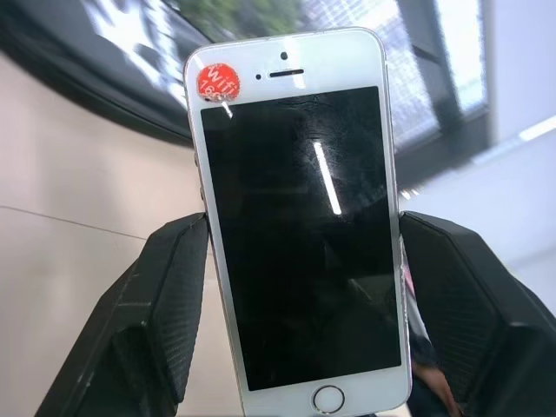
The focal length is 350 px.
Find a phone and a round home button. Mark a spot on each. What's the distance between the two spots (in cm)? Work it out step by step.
Phone: pixel (290, 112), depth ~ 10.0 cm
Round home button: pixel (328, 399), depth ~ 10.5 cm
Offset across the image ~ 8.7 cm
Depth offset = 10.5 - 10.0 = 0.5 cm
Straight-line distance = sqrt(offset across the image**2 + depth offset**2) = sqrt(8.7**2 + 0.5**2) = 8.7 cm
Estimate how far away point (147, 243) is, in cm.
8.0
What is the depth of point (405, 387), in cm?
10.9
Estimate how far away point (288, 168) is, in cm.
9.9
